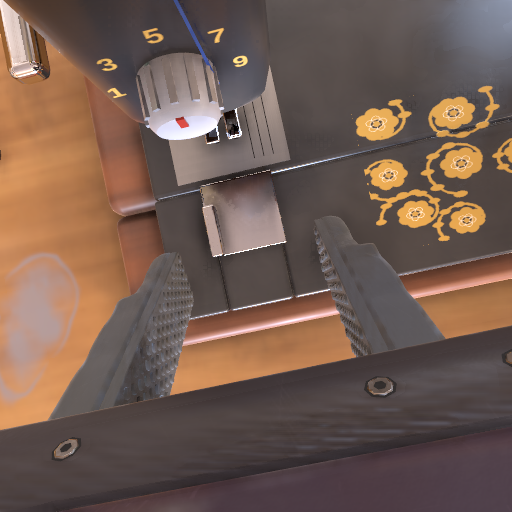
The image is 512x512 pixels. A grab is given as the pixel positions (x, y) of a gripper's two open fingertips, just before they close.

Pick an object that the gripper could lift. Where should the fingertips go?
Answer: [[187, 237], [242, 225]]

